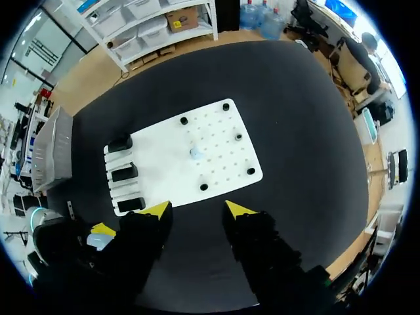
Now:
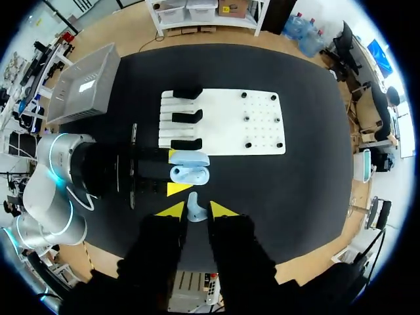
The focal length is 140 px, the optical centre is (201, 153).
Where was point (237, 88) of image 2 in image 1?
[177, 114]
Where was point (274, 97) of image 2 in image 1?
[227, 105]
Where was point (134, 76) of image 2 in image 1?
[83, 134]
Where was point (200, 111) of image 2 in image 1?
[131, 163]
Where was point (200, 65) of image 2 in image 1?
[134, 102]
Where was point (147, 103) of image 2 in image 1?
[97, 162]
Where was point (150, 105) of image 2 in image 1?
[99, 163]
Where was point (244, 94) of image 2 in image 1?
[183, 119]
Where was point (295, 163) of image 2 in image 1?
[283, 184]
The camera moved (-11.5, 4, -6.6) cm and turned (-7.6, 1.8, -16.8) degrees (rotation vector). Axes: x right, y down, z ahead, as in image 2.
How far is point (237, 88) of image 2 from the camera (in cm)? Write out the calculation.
Same point in image 1: (177, 114)
Lens distortion: too large to triangulate
Depth ≈ 31.0 cm
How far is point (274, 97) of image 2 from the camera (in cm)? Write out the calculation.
Same point in image 1: (227, 105)
Lens distortion: too large to triangulate
Depth ≈ 28.8 cm
